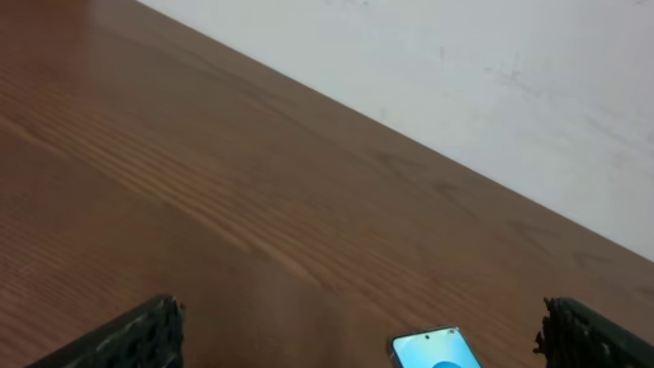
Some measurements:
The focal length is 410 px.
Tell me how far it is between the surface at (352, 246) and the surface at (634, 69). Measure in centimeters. Roughly 44.2 centimeters
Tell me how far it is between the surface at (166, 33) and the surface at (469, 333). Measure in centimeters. Roughly 54.1 centimeters
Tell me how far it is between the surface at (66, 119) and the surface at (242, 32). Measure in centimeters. Roughly 32.2 centimeters
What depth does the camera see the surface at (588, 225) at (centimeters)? Roughly 60.3 centimeters
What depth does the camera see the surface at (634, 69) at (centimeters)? Roughly 49.3 centimeters
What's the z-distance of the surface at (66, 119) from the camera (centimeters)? Roughly 36.9 centimeters
